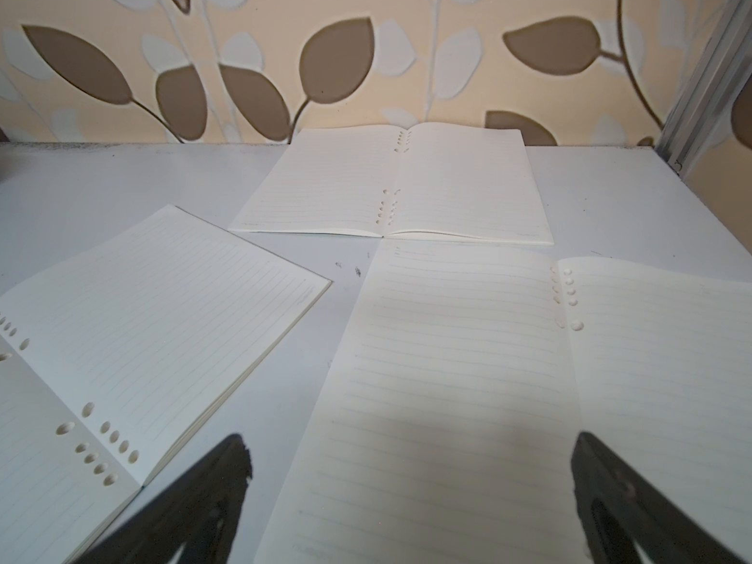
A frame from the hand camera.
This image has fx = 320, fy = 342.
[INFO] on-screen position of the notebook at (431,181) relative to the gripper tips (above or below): above
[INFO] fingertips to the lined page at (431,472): 85mm
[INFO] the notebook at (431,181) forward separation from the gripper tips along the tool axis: 297mm
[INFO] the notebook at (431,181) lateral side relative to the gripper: right
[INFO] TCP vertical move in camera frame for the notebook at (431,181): up
